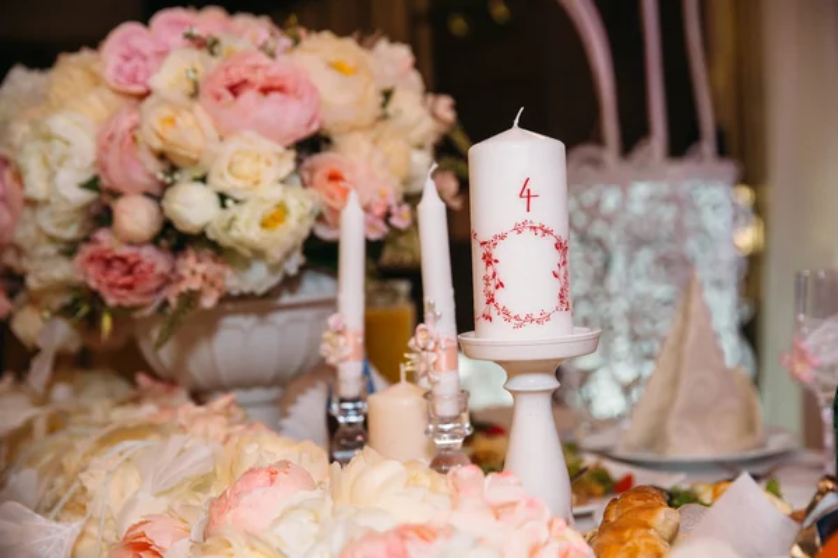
Work out how far the folded napkin at pixel <694, 394> is from the white urn vase at pixel <246, 345>. I need it in meters.
Answer: 0.48
Can you estimate how far the white plate at pixel <739, 458> is from the white candle holder at pixel <535, 408> in meters?
Answer: 0.55
In this image, is the glass of orange juice at pixel <388, 325> over 0.8 meters away from the camera? Reply YES or NO.
Answer: YES
